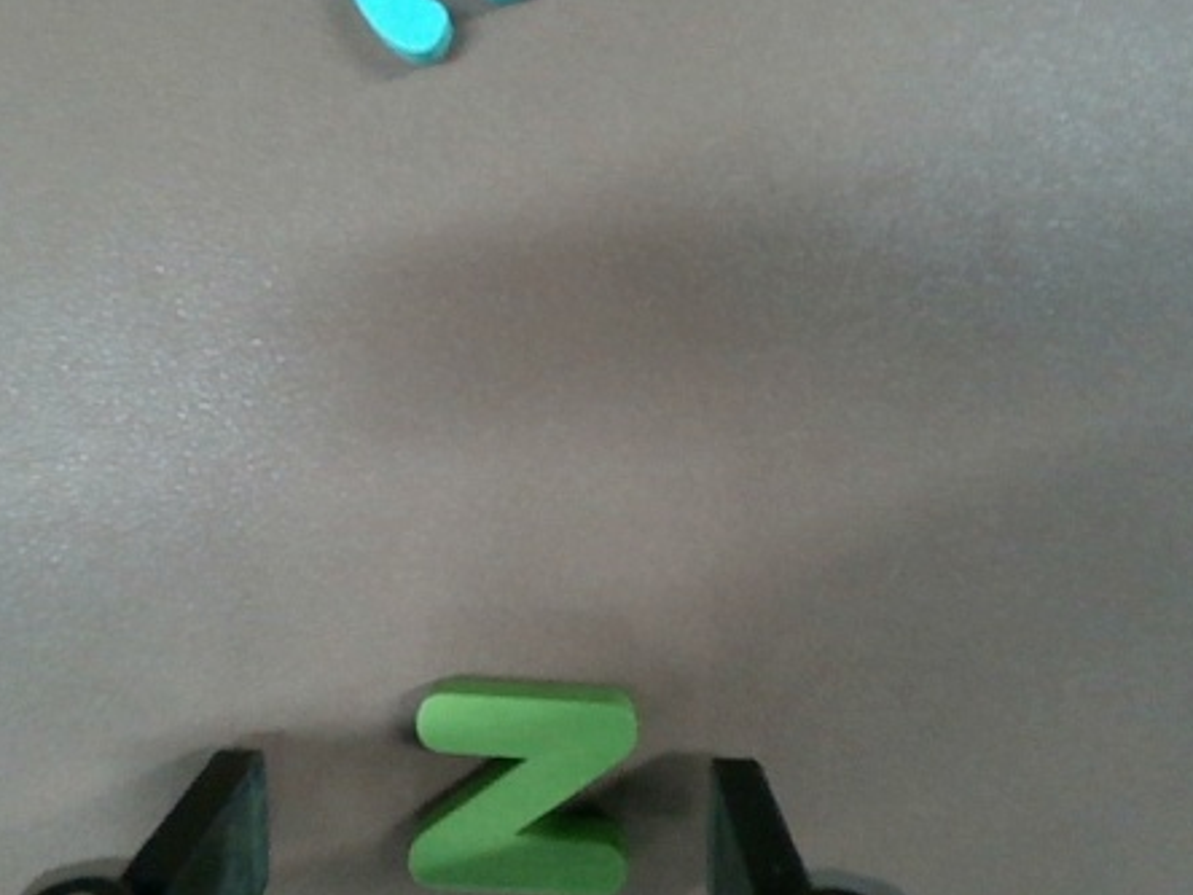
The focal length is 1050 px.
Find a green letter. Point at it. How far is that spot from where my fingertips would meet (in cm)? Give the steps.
Where the fingertips would meet: pixel (485, 830), depth ≈ 16.4 cm
Green letter: pixel (498, 839), depth ≈ 15.1 cm
Forward = object depth - fingertip depth = 15.1 - 16.4 = -1.3 cm
Right of the fingertips ≈ 0.3 cm
Down from the fingertips ≈ -0.3 cm
Total distance = sqrt(forward^2 + right^2 + down^2) = sqrt((-1.3)^2 + 0.3^2 + (-0.3)^2) = 1.4 cm
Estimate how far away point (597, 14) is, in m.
0.147
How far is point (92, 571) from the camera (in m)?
0.151
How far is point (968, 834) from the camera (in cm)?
15.8
